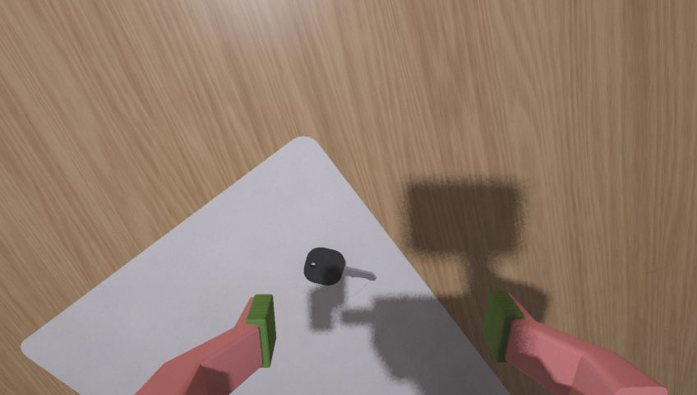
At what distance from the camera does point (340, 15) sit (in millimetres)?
187

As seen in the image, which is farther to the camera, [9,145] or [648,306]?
[648,306]

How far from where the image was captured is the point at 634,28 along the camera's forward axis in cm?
19.4

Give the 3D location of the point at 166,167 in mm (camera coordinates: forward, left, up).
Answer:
(213, 108, 18)

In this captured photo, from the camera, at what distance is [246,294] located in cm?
24.7

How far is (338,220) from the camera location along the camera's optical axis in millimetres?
229

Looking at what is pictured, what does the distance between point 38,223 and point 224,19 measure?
17.2 centimetres

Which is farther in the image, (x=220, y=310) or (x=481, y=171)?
(x=220, y=310)

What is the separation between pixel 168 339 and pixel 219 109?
0.560 ft

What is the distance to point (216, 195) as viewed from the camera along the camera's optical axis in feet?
0.72

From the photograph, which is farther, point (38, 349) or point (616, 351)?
point (616, 351)

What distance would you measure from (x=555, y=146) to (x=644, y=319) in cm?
16.2

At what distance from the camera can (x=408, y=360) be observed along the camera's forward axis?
0.27 meters

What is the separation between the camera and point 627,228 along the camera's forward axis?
23.9 cm

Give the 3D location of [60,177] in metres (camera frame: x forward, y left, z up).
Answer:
(0.213, 0.170, 0.012)

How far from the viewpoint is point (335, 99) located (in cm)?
20.3

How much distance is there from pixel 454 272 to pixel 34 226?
0.27 meters

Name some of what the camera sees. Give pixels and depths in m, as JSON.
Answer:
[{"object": "key", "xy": [330, 267], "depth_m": 0.237}]
